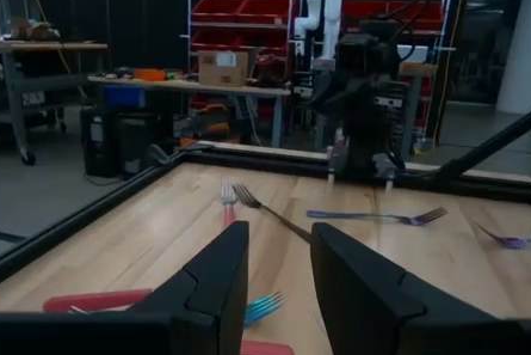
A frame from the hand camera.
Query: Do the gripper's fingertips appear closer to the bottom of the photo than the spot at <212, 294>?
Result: No.
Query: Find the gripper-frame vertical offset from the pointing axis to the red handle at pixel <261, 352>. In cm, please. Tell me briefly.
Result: Shift 19.0 centimeters down to line up.
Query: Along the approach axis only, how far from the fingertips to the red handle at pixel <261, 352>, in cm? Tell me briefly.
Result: The red handle at pixel <261, 352>: 15.3 centimeters.
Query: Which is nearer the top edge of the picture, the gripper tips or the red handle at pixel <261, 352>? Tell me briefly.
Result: The gripper tips are closer to the top edge than the red handle at pixel <261, 352>.
